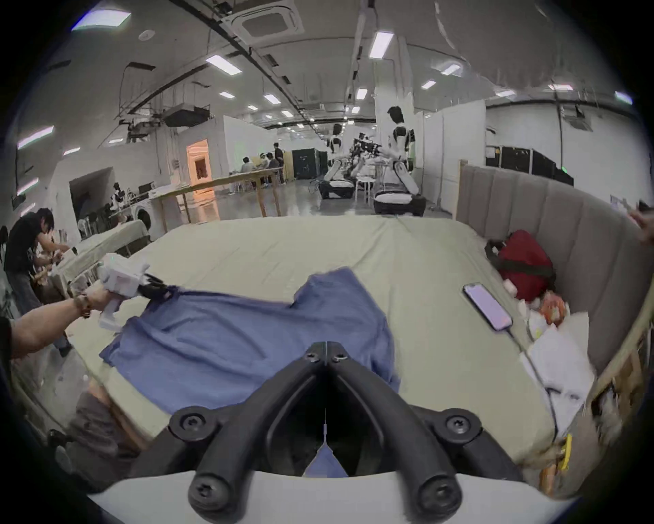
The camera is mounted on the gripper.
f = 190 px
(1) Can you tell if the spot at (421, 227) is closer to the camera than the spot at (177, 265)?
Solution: no
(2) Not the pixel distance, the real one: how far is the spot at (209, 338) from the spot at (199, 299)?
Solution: 16 centimetres
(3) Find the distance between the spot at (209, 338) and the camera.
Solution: 34 centimetres
